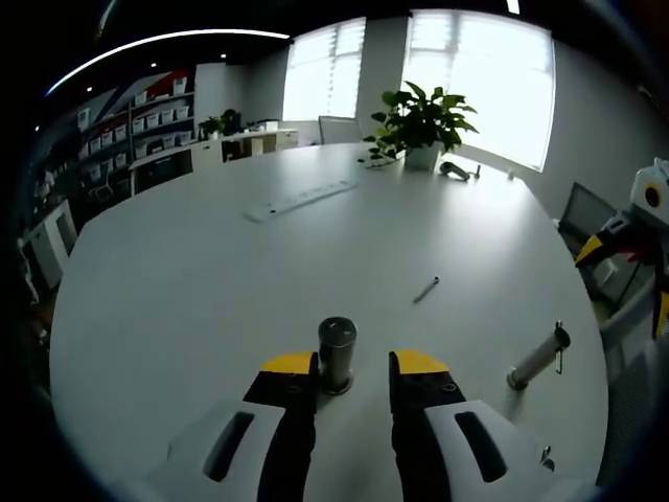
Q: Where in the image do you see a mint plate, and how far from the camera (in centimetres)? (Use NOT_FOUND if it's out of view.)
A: NOT_FOUND
